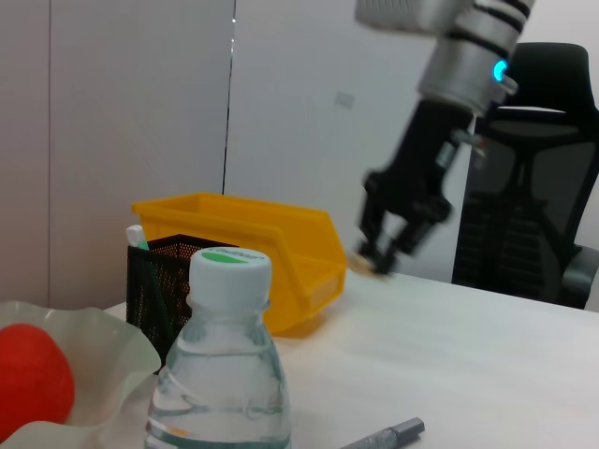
Operator: I'm trying to tell which is farther from the camera, the point at [169, 71] or the point at [540, 157].
Options: the point at [169, 71] | the point at [540, 157]
Robot: the point at [540, 157]
Operator: The point at [117, 253] — depth?
Options: 72.5 cm | 114.5 cm | 180.8 cm
Robot: 72.5 cm
Operator: Checking: how far is the point at [71, 93] from my camera right now?
Options: 117.9 cm | 60.9 cm
Robot: 60.9 cm
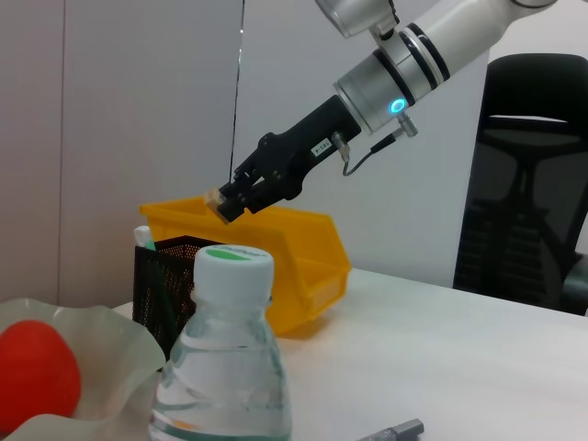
Operator: I'm trying to tell which is farther from the camera, the point at [529, 147] or the point at [430, 399].
Options: the point at [430, 399] | the point at [529, 147]
Robot: the point at [529, 147]
Operator: The point at [288, 289] — depth?
Options: 116.1 cm | 13.8 cm | 28.1 cm | 57.1 cm
Robot: 57.1 cm
Operator: Checking: how far is the point at [104, 364] from my camera right now?
Options: 45.3 cm | 22.6 cm
Robot: 45.3 cm
